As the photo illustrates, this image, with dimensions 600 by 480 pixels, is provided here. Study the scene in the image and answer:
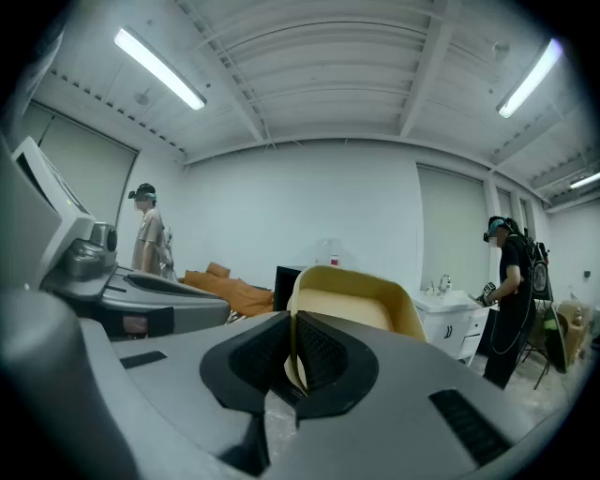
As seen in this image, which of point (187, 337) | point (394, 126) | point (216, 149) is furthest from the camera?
point (216, 149)

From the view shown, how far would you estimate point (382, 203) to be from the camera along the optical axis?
1464 mm

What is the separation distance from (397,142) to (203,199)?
9.840ft

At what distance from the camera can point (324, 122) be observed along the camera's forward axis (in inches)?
59.73

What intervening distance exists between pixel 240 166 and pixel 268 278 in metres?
1.678

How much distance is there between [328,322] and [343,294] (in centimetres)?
7.7

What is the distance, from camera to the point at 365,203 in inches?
58.98

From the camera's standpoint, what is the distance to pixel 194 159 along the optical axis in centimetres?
201.7

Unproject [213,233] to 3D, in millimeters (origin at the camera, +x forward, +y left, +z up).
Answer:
(1819, 1228, 92)

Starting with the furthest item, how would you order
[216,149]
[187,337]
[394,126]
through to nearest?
[216,149] > [394,126] > [187,337]

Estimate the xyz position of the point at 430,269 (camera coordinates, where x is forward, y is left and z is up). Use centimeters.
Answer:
(132.7, -157.0, -35.1)

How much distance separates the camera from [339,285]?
0.152 metres

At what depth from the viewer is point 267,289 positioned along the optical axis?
1573mm

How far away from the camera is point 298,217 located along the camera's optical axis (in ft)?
5.285

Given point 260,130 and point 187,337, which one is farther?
point 260,130

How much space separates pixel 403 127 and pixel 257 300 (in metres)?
2.573

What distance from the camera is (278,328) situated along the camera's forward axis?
0.288ft

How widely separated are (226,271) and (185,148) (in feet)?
7.719

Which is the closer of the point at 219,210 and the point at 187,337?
the point at 187,337

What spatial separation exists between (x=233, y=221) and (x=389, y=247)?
6.309 ft

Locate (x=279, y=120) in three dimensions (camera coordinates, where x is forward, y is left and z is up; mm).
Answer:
(1510, 264, 1563)

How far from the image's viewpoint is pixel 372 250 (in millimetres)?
1422

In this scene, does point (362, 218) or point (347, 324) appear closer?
point (347, 324)
